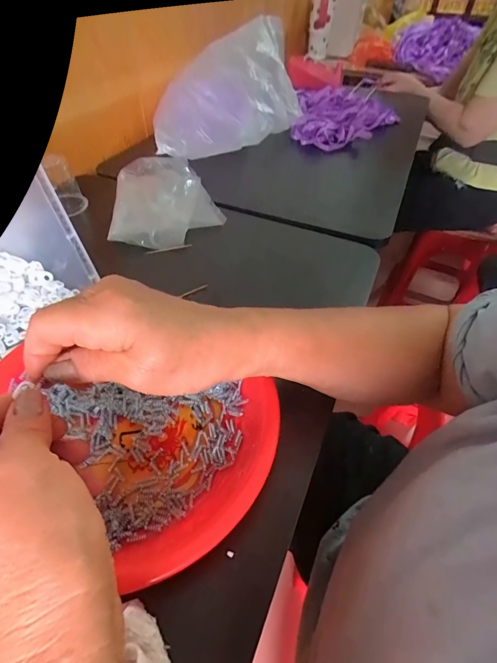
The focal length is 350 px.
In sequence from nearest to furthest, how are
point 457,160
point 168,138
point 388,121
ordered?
point 168,138 < point 388,121 < point 457,160

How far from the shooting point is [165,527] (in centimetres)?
22.9

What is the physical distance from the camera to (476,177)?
0.976m

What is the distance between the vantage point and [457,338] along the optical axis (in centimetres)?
27.6

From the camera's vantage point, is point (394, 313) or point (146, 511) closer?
point (146, 511)

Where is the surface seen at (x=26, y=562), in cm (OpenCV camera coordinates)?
(-8.4, 8.7, 13.3)

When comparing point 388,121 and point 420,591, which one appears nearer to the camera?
point 420,591

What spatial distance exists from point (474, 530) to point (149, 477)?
0.662 feet

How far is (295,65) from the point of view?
87.8cm

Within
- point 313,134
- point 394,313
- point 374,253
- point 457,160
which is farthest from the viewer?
point 457,160

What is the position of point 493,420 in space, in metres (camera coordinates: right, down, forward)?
(0.158, 0.058, 0.228)

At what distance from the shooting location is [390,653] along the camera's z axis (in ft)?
0.642

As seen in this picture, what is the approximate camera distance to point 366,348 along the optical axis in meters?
0.270

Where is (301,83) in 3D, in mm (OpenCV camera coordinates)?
(141, -654, 933)

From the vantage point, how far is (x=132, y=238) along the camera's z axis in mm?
444

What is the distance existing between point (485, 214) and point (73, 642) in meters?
1.275

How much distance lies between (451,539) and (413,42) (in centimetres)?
133.4

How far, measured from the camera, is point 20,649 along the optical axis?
12.5 centimetres

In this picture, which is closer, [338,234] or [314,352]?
[314,352]

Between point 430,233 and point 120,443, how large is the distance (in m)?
1.138

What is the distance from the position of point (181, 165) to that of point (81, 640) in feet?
1.971

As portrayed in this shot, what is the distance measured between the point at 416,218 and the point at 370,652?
1129 mm

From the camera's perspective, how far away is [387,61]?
115.8cm
